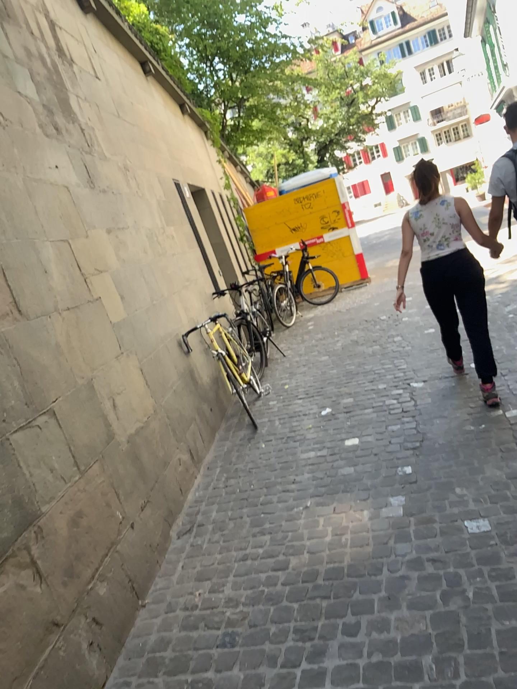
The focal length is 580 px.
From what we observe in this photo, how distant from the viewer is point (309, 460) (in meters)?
3.70

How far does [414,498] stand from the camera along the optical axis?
287cm

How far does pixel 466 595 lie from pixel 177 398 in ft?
7.96

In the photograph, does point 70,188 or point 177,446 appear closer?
point 70,188

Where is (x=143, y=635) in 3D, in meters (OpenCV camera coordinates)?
(-0.48, 1.20, 2.37)

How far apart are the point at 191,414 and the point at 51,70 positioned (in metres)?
2.53

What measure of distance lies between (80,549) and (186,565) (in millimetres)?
688

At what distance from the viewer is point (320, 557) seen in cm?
258

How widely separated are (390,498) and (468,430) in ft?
2.83

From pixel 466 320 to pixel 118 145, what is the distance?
3.12 m

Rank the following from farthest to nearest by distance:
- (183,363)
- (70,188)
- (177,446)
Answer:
(183,363) → (177,446) → (70,188)

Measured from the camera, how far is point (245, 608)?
2.36 m

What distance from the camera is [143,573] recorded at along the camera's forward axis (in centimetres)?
270

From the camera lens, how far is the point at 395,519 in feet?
8.95

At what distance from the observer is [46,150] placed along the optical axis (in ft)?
10.5

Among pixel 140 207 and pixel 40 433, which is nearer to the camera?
pixel 40 433

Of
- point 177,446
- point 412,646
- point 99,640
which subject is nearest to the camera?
point 412,646

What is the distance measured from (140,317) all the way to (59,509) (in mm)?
1758

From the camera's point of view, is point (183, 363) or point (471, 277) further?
point (183, 363)

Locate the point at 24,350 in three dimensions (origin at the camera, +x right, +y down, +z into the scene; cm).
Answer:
(-95, 3, 234)

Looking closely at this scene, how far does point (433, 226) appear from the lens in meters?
3.84

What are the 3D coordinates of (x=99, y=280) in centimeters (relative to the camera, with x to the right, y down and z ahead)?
(-92, -36, 334)

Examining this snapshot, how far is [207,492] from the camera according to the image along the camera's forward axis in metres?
3.61
